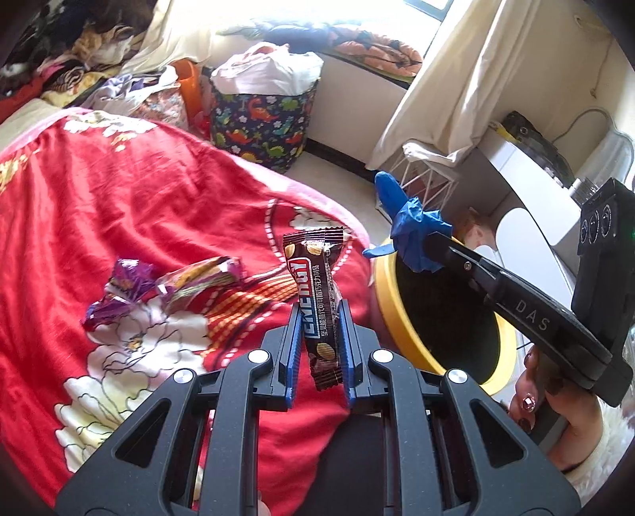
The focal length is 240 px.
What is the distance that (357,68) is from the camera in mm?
1024

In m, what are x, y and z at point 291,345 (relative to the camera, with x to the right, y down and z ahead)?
(-0.010, 0.035, 0.086)

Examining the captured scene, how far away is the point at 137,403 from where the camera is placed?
0.108m

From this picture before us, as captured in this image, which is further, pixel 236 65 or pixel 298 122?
pixel 298 122

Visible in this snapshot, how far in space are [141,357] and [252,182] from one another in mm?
225

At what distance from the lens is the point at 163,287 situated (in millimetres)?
167

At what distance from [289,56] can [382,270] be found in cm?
107.2

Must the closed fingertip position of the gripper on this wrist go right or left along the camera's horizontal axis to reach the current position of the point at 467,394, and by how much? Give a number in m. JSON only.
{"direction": "right", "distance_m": 0.045}

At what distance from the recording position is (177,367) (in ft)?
0.446

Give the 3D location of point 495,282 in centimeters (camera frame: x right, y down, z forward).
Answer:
(8.4, 1.4, 9.2)

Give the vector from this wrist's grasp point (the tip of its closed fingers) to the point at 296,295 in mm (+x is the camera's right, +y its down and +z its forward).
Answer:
(-19, 5, 92)

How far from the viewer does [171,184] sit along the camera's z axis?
0.784 ft

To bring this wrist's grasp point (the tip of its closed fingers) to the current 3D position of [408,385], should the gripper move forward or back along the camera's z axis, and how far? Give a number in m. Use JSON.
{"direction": "back", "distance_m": 0.070}

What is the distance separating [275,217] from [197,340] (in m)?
0.162

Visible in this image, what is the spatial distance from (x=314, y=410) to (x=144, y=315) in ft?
0.508

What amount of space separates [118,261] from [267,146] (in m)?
1.051

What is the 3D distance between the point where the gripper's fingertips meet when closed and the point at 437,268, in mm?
95

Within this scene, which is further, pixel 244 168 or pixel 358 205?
pixel 358 205

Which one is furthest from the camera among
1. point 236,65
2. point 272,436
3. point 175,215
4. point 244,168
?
point 236,65

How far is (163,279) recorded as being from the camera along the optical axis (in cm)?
17.1

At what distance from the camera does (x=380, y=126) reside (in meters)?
1.215

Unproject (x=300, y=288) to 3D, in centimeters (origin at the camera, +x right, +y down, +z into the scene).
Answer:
(-0.8, 1.6, 11.0)

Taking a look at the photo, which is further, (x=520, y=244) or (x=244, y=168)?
(x=520, y=244)

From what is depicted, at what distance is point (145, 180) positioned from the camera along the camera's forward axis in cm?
22.8

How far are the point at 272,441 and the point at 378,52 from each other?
1.476 meters

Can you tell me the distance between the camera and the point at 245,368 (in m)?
0.070

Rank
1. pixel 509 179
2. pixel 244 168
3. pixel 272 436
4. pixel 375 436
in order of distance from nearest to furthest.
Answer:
pixel 272 436 → pixel 375 436 → pixel 244 168 → pixel 509 179
